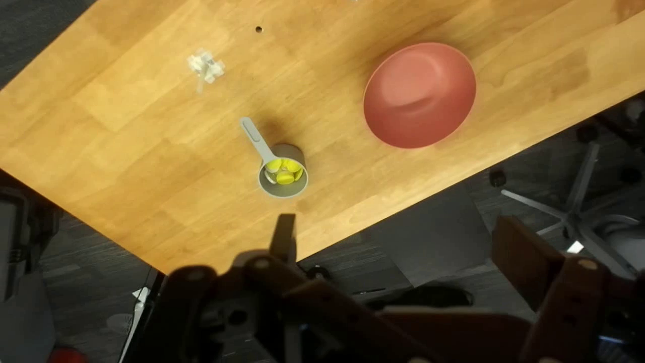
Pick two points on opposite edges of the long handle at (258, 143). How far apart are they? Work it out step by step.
Physical span ≈ 8.2 cm
Edge pixels: (241, 118), (270, 160)
Span in pixels = √((270 - 241)² + (160 - 118)²) = 51 px
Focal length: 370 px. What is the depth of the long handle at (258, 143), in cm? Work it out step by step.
Distance = focal length × physical span / span in pixels = 370 × 8.2 / 51 = 59.5 cm
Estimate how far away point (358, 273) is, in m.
2.010
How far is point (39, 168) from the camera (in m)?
0.656
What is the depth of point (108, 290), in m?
2.036
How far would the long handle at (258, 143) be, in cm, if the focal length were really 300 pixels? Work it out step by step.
Distance = focal length × physical span / span in pixels = 300 × 8.2 / 51 = 48.2 cm
